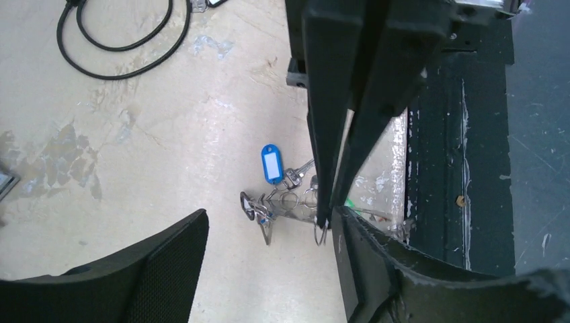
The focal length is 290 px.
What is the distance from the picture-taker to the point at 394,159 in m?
0.34

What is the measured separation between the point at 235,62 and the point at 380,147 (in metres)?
0.22

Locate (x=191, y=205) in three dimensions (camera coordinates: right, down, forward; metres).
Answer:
(-0.116, 0.049, 0.342)

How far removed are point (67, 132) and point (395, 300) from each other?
0.45 m

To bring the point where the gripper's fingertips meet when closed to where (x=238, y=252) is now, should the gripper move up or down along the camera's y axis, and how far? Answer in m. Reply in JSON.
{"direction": "down", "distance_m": 0.075}

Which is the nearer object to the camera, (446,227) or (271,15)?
(446,227)

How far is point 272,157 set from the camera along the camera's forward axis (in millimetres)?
333

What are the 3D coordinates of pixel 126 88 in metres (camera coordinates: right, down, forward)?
(-0.220, -0.102, 0.386)

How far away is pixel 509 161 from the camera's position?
325 mm

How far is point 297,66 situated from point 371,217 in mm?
208

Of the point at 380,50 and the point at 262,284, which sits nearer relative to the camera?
the point at 380,50

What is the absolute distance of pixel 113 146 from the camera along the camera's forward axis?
366mm

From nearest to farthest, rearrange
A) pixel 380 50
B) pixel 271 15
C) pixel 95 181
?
pixel 380 50 < pixel 95 181 < pixel 271 15

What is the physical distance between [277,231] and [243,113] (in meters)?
0.15

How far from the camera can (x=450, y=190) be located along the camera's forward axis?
0.32 metres

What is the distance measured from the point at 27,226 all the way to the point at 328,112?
41.0 centimetres

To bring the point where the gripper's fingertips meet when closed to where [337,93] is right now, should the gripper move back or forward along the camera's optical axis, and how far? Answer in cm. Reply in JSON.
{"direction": "back", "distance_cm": 2.0}

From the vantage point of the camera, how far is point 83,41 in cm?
41.0

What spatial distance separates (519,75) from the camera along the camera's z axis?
0.35 metres

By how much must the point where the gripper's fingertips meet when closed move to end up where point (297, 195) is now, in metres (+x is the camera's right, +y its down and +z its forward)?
(0.017, 0.012, 0.188)

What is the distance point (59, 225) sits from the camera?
345 mm

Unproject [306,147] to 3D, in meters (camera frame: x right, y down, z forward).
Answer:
(0.021, -0.020, 0.351)

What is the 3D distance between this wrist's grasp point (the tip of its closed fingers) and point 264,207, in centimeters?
19.0

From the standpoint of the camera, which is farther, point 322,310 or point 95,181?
point 95,181

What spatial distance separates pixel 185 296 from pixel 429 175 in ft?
0.99

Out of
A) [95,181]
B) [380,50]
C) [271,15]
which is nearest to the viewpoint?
[380,50]

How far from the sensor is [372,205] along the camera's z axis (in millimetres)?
330
